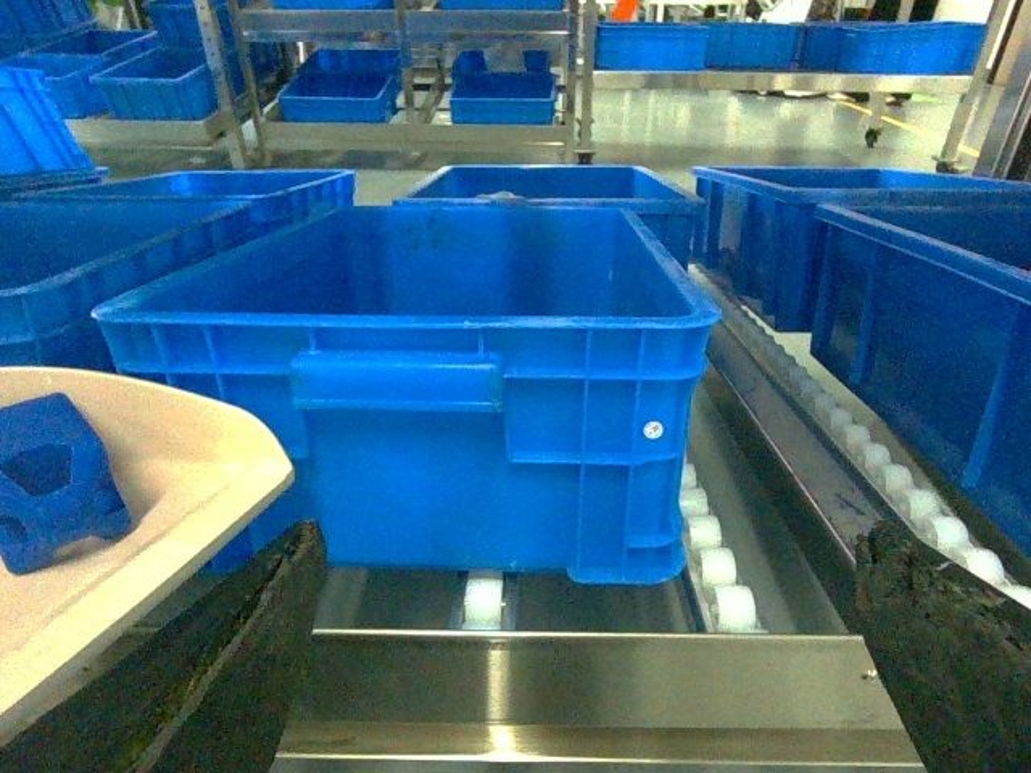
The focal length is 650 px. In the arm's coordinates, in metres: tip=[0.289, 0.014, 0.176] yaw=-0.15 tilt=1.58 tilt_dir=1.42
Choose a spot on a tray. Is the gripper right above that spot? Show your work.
Tray: pixel (147, 501)
Where the gripper would land: below the image
Gap right in the image ≈ -0.203 m
Gap up in the image ≈ 0.175 m
Image right, in the arm's axes = (cos(yaw), sin(yaw)) = (cos(-0.15), sin(-0.15)) = (0.989, -0.149)
Image up, in the arm's axes = (-sin(yaw), cos(yaw)) = (0.149, 0.989)
Move = gap right × image right + gap up × image up = -0.203 × (0.989, -0.149) + 0.175 × (0.149, 0.989) = (-0.175, 0.203) m
New position = tip + move = (0.289, 0.014) + (-0.175, 0.203) = (0.114, 0.217) m
Length of the move = √((-0.175)² + 0.203²) = 0.268 m
Lined up (within 0.02 m)? 0.268 ≥ 0.02, so no
